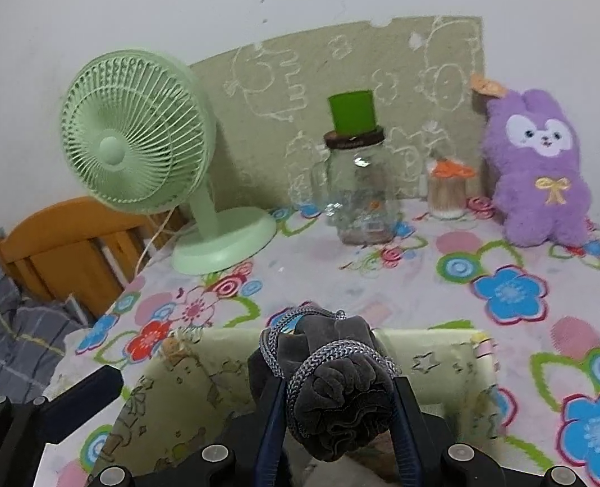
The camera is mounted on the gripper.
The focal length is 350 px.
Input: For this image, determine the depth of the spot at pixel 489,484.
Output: around 0.05 m
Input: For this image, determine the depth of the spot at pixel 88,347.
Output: around 0.39 m
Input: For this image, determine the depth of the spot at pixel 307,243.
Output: around 0.47 m
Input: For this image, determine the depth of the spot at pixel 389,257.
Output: around 0.40 m
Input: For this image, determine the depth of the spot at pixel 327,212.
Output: around 0.54 m
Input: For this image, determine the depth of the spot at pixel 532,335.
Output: around 0.24 m
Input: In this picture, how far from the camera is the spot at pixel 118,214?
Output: around 0.67 m
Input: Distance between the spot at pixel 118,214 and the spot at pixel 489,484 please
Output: around 0.76 m
